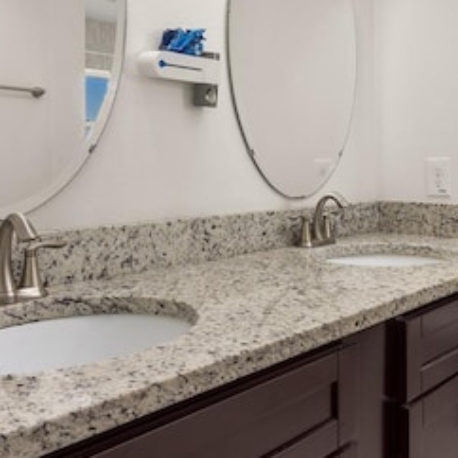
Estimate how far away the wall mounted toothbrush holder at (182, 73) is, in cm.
138.4
